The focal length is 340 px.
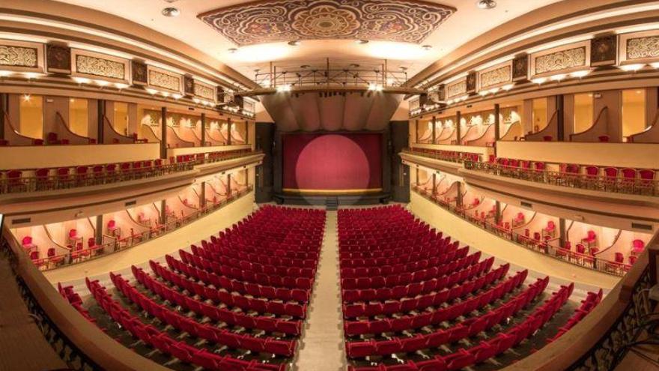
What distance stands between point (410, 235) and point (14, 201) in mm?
13182

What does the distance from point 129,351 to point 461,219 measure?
16127mm

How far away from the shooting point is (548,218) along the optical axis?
13.1 m

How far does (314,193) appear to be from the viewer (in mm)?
27109

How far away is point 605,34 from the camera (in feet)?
33.1

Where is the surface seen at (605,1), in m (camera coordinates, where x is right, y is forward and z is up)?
(7.52, 9.32, 5.02)

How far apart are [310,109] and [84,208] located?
1591cm

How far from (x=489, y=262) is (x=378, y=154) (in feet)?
58.0

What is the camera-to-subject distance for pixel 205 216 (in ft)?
58.1

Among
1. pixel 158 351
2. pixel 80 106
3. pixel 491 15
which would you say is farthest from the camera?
pixel 80 106

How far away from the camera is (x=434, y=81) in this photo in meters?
19.3

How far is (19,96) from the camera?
438 inches

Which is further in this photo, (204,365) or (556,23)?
(556,23)

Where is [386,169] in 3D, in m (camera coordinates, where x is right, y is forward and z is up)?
(4.66, 27.84, 1.28)

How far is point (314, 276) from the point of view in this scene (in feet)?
33.4

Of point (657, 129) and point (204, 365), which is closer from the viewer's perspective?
point (204, 365)

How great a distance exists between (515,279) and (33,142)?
14745 millimetres

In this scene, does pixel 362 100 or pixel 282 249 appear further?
pixel 362 100

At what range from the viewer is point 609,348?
249cm

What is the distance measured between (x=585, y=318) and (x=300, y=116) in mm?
22779

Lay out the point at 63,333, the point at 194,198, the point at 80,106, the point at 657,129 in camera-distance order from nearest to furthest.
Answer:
the point at 63,333 → the point at 657,129 → the point at 80,106 → the point at 194,198

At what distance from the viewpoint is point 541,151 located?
11.9 meters

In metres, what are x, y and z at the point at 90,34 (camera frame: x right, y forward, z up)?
(-7.63, 10.94, 4.84)
